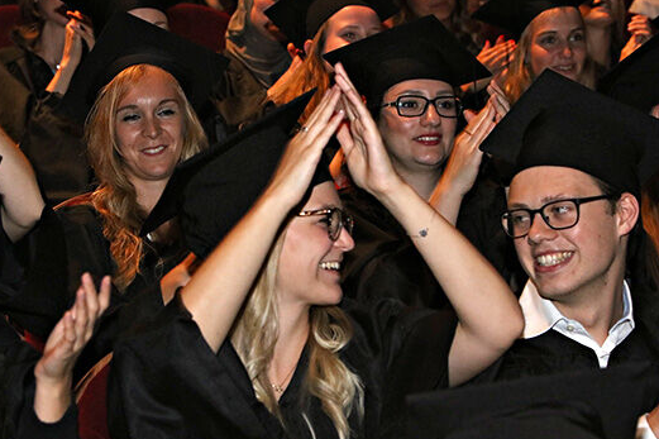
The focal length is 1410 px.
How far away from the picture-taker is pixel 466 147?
4610 mm

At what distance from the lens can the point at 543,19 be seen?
250 inches

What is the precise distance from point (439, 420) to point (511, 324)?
804mm

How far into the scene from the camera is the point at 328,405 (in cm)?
360

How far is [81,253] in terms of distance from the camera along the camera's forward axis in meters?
4.75

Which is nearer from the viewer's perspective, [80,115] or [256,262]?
[256,262]

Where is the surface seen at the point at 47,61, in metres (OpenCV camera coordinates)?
(-1.31, -0.73, 6.57)

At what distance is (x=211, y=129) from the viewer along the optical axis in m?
6.09

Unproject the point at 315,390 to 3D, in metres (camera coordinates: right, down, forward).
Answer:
(-0.04, 0.44, 3.61)

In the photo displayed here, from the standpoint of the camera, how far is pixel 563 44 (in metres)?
6.33

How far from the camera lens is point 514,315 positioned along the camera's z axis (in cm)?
352

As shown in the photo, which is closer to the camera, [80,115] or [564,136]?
[564,136]

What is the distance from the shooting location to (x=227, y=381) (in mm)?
3369

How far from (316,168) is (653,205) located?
189cm

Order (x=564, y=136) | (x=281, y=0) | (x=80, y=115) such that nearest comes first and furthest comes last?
(x=564, y=136)
(x=80, y=115)
(x=281, y=0)

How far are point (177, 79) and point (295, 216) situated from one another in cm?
173

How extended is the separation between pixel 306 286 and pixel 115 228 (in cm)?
140

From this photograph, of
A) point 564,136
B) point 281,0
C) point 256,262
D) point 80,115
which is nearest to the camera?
point 256,262

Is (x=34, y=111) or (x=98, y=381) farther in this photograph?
(x=34, y=111)

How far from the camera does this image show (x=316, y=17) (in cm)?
633

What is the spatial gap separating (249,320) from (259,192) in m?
0.35

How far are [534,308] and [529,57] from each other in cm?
257

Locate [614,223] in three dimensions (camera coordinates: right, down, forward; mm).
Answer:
(799, 11, 3962)
